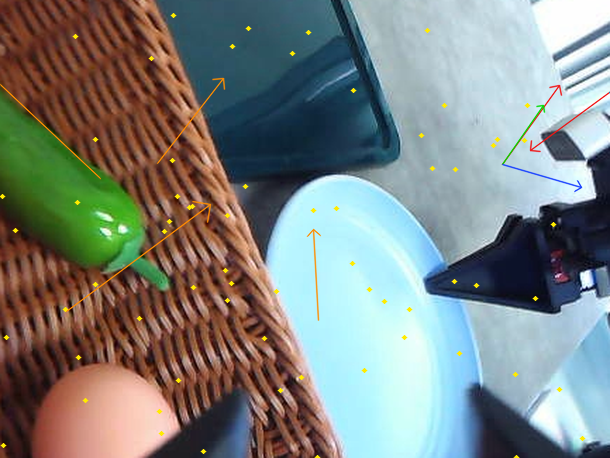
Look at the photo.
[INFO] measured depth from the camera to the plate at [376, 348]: 15.2 inches.
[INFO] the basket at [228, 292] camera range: 9.7 inches.
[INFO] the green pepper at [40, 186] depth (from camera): 8.8 inches.
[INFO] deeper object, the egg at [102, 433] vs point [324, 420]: Point [324, 420].
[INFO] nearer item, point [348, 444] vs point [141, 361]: Point [141, 361].
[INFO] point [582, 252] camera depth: 14.7 inches.
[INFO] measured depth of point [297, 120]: 16.0 inches.
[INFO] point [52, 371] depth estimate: 9.2 inches.
